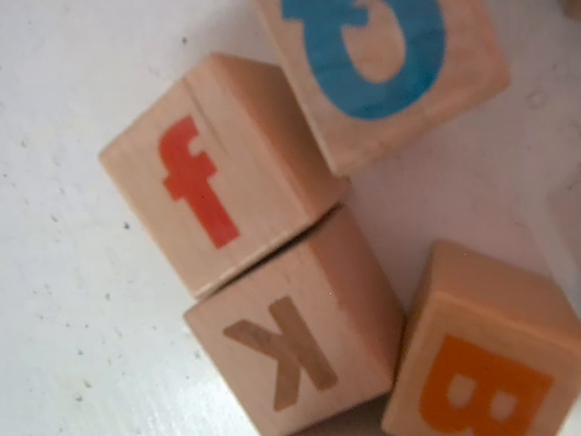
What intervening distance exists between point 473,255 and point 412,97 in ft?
0.134

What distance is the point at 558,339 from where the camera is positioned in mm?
69

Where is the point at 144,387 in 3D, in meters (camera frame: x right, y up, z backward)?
(-0.041, -0.046, -0.140)

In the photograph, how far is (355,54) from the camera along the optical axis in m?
0.070

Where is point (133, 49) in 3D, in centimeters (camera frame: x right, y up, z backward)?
(-3.4, 3.5, -11.6)

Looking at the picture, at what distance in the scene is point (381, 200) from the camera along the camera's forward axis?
0.101 meters

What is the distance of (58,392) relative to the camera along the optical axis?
15.1 centimetres

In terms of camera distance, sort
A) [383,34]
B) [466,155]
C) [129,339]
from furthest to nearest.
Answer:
[129,339], [466,155], [383,34]

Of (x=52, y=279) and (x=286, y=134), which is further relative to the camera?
(x=52, y=279)

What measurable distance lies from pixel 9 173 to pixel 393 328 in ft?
0.354

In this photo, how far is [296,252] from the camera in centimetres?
8.1

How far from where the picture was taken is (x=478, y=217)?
95 millimetres

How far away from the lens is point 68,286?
0.140 metres

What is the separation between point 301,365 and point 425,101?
0.049m

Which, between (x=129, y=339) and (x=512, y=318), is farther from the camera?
(x=129, y=339)

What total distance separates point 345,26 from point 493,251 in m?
0.056

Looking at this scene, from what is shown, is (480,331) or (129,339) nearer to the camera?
(480,331)

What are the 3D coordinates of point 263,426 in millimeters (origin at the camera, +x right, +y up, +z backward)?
(-5, -39, -91)

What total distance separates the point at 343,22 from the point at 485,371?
58 millimetres

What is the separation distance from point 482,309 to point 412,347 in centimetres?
1.4

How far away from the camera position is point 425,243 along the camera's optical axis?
0.100 m

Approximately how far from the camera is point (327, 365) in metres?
0.083

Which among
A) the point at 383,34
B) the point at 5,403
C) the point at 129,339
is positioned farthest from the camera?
the point at 5,403
